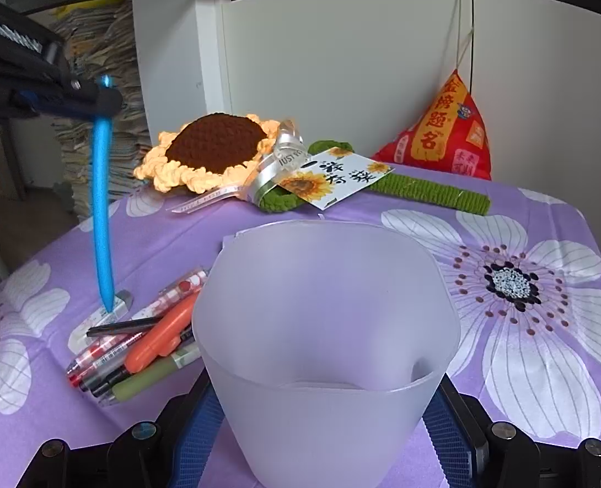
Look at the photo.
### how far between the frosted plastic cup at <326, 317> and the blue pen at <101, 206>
139mm

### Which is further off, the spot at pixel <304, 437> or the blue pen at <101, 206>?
the blue pen at <101, 206>

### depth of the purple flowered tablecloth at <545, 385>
144mm

